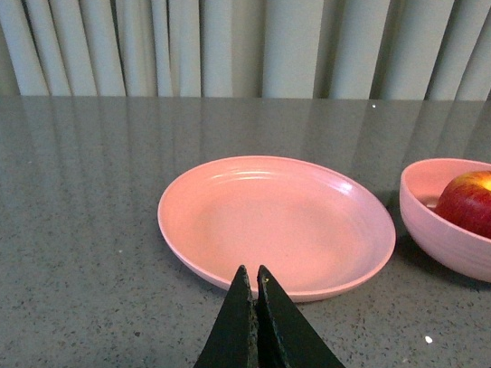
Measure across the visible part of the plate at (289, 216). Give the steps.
Real size ≈ 18.6 cm
Edge pixels: (158, 206), (393, 247)
Size in the image = √((393 - 158)² + (247 - 206)²) = 239 px
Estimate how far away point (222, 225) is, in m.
0.323
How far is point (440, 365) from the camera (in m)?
0.215
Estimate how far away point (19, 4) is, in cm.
57.2
